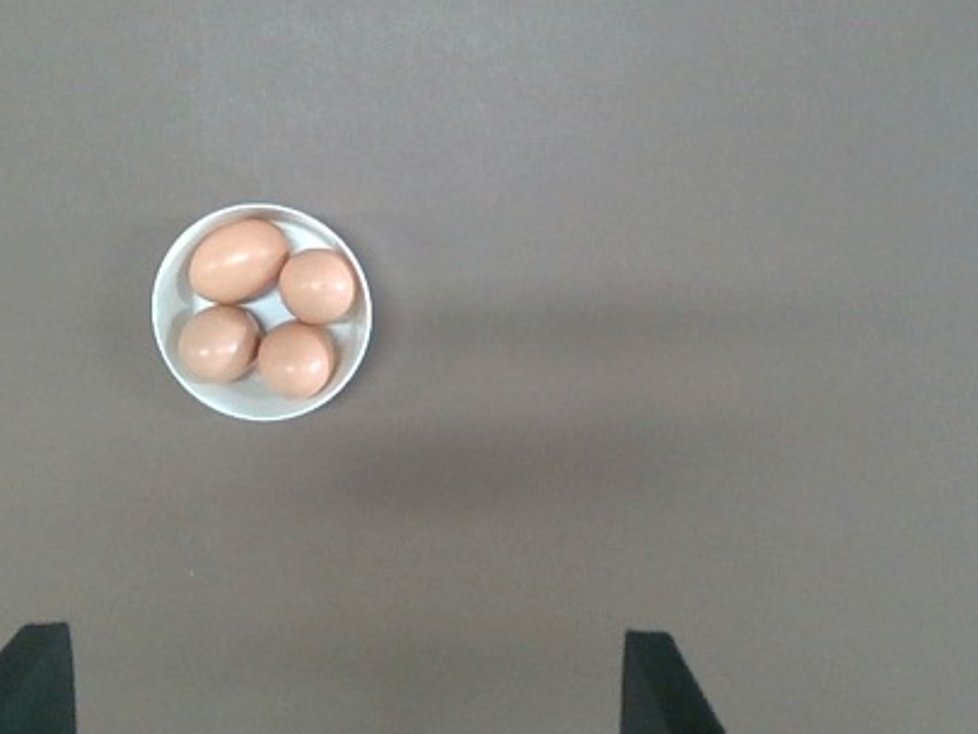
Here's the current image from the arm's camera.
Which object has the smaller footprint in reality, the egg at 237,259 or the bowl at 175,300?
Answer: egg
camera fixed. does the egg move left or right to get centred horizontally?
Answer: right
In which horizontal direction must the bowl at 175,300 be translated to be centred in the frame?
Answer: right
